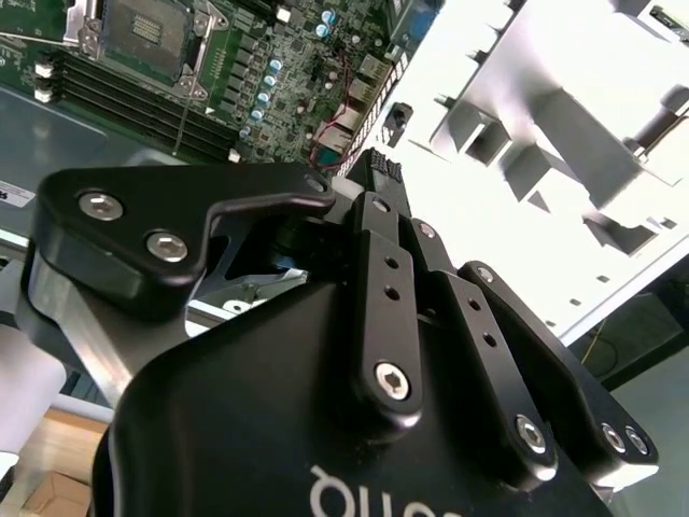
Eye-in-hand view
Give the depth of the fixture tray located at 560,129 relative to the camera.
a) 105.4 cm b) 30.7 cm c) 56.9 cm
b) 30.7 cm
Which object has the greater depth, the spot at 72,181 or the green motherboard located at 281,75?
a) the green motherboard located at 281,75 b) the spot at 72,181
a) the green motherboard located at 281,75
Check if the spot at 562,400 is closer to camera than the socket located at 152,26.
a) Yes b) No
a) Yes
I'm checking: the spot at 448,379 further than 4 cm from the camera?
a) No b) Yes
b) Yes
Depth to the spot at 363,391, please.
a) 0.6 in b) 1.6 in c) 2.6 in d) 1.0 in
c) 2.6 in
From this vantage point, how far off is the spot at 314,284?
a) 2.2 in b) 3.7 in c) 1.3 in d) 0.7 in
b) 3.7 in
